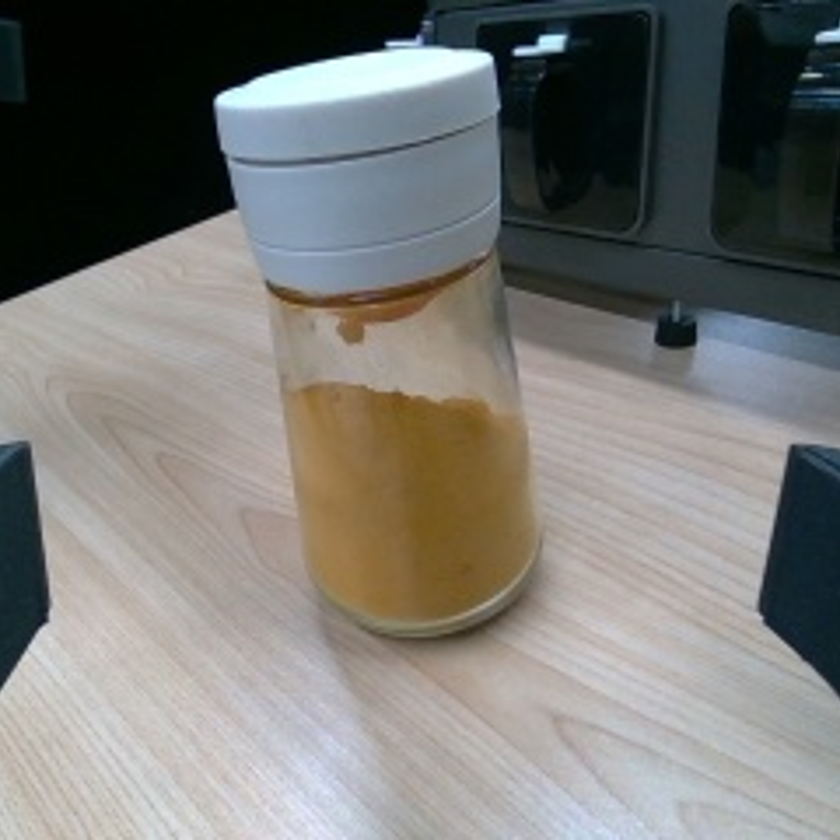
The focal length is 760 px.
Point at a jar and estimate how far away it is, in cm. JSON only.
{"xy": [393, 351], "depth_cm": 15.5}
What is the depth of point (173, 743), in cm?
17.9
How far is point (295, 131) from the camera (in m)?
0.133
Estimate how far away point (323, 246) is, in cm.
14.3
